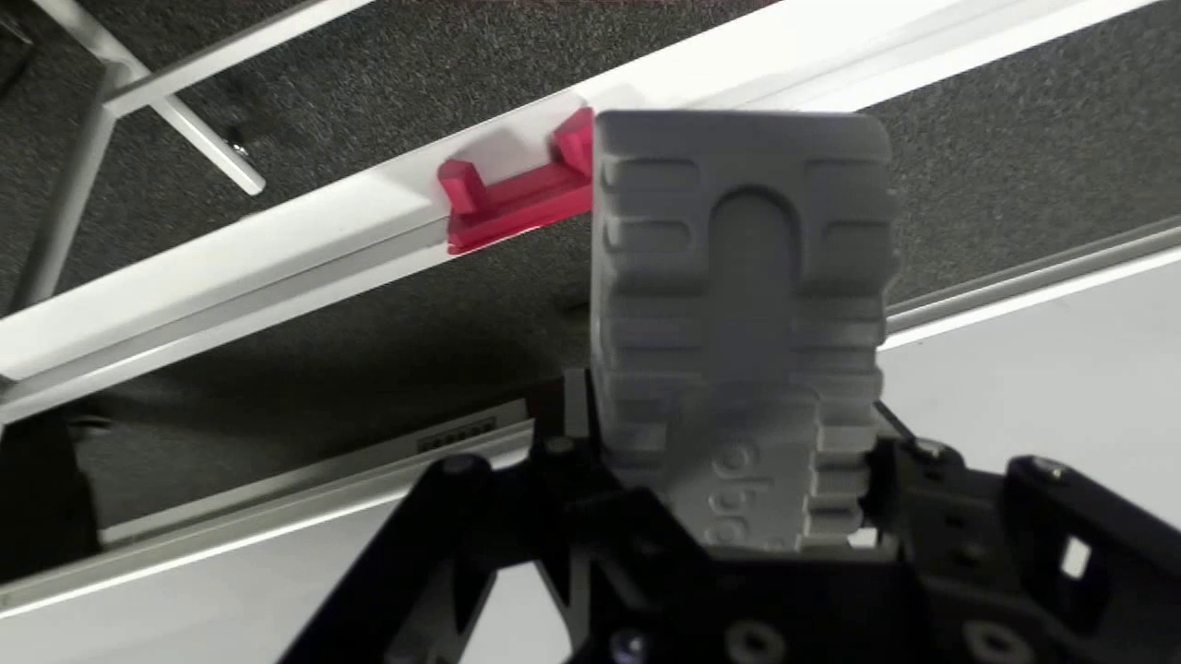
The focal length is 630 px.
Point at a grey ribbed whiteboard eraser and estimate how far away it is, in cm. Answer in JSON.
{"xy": [746, 278], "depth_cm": 12.3}
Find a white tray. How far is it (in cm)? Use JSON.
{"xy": [230, 248], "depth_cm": 49.8}
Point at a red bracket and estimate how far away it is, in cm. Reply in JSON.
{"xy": [517, 198], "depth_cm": 46.4}
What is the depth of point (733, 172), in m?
0.119
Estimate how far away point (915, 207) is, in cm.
140.8
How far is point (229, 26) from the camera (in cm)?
102.1
